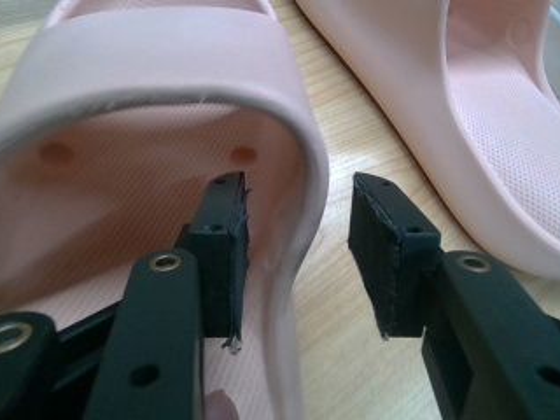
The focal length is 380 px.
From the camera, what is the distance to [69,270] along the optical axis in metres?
0.129

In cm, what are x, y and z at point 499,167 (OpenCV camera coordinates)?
(9.8, -1.9, 17.0)

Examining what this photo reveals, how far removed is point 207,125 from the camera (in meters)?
0.159

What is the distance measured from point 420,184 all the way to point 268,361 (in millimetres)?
116

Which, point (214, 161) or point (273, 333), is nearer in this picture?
point (273, 333)

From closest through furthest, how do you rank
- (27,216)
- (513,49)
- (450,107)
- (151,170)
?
1. (27,216)
2. (151,170)
3. (450,107)
4. (513,49)

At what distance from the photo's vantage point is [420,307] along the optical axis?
84 mm

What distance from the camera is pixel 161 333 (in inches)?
2.27

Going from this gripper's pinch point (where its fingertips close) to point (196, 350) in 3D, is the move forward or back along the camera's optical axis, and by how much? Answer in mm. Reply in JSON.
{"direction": "back", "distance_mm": 56}

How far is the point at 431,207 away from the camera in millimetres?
187

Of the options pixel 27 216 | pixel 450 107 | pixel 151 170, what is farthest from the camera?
pixel 450 107

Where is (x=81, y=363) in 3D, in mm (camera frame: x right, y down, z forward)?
(-34, 26, 64)

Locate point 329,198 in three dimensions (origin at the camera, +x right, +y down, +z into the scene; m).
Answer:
(0.023, -0.005, 0.174)

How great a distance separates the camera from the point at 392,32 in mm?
184

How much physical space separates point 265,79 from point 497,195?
0.421 ft

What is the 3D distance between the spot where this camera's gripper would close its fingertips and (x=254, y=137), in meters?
0.060

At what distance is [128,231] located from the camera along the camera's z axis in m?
0.137

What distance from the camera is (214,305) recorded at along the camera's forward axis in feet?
0.268

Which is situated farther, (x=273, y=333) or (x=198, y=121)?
(x=198, y=121)

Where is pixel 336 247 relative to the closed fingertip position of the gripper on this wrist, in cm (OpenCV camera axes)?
(1.6, 1.4, 5.1)

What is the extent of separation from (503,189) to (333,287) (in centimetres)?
8.6

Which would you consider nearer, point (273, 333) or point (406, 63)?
point (273, 333)

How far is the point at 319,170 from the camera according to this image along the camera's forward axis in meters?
0.087

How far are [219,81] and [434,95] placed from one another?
0.437ft

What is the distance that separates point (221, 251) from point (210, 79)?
0.036 metres

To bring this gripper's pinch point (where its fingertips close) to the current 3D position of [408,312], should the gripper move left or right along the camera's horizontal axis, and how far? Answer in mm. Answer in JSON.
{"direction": "right", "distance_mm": 20}

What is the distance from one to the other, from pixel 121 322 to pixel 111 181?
0.096 m
